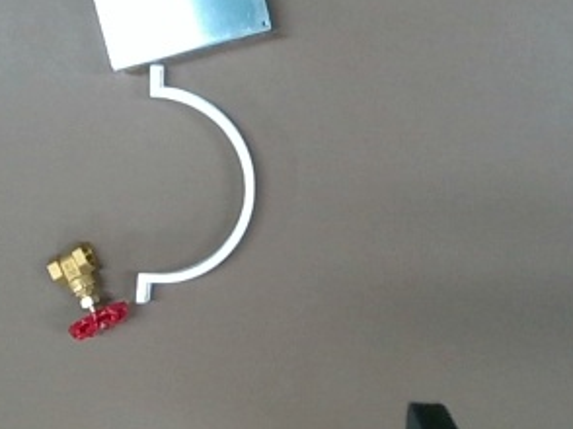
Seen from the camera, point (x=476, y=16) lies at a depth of 61.8 cm.
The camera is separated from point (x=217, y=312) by 65.5 cm.
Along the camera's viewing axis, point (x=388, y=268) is 65.1 cm out.
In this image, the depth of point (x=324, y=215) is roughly 64.3 cm.
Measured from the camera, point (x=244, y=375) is 66.4 cm away.
